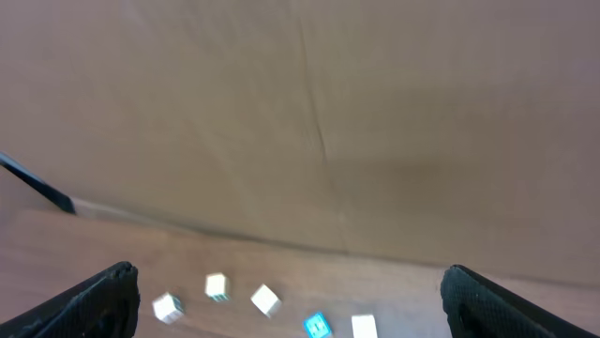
How far is the spot at pixel [35, 243] from me, looking through this camera? I need it in cm. Just the number. 71.5
Verify: the spot at pixel [499, 24] has smaller depth from the camera than the spot at pixel [562, 185]. Reply YES or NO. YES
Which has the larger depth value, the spot at pixel [411, 89] or the spot at pixel [62, 197]? spot at pixel [62, 197]
Which is the far one, the spot at pixel [213, 23] or the spot at pixel [67, 323]? spot at pixel [213, 23]
Length of the straight line joining the spot at pixel [213, 23] and the spot at pixel [562, 185]? I need it in cm. Just the number. 33.4
Distance from the spot at pixel [499, 24] to the spot at pixel [411, 89]? I need it in cm. Just the number. 6.9
